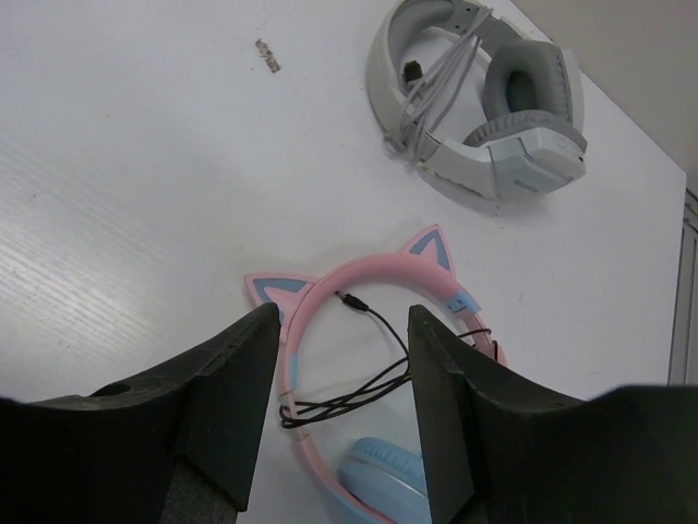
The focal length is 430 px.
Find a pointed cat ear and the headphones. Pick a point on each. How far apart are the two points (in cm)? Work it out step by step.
Pointed cat ear: pixel (285, 289), depth ≈ 28.9 cm
Headphones: pixel (529, 146), depth ≈ 34.4 cm
Offset across the image ≈ 21.8 cm
Depth offset = 34.4 - 28.9 = 5.5 cm
Distance = √(offset across the image² + depth offset²) = √(21.8² + 5.5²) = 22.5 cm
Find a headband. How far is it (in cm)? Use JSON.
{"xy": [422, 264], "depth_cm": 34.0}
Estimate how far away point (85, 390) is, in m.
0.246
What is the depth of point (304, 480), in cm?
28.7
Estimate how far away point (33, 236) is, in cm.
25.3
